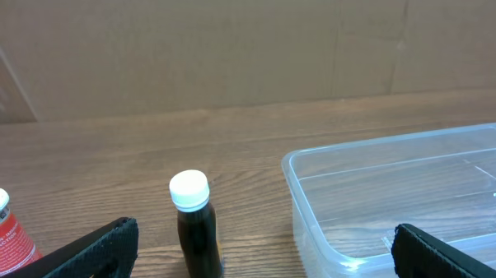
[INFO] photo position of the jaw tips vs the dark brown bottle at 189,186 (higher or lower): lower
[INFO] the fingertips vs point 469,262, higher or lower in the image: higher
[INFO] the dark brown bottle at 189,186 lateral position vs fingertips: 58 mm to the left
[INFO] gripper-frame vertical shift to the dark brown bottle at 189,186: 52 mm down
